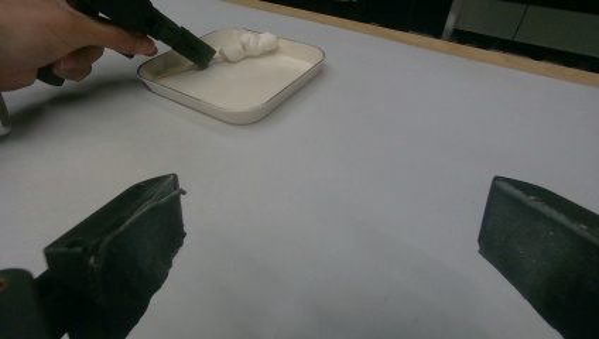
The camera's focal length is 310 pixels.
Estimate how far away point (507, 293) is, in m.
0.158
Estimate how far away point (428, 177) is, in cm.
21.9
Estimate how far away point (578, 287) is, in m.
0.064
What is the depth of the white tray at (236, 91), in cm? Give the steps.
Physical size ≈ 15.0 cm
Opposite edges: (157, 93), (314, 75)
Size in the image = √((314 − 157)² + (93 − 75)²) = 158 px
Depth = focal length × physical size / size in the image = 310 × 15.0 / 158 = 29.4 cm
